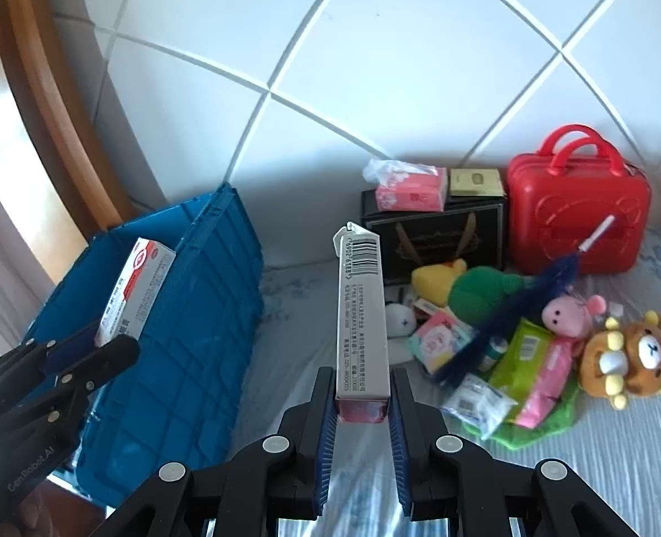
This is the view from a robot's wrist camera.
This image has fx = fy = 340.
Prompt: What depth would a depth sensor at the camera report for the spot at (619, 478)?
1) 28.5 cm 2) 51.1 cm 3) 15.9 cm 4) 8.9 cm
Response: 1)

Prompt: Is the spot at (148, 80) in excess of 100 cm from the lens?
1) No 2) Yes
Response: 1)

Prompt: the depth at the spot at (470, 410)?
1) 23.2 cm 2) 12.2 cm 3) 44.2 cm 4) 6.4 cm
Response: 3)

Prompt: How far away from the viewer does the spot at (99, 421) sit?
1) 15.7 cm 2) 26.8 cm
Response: 2)

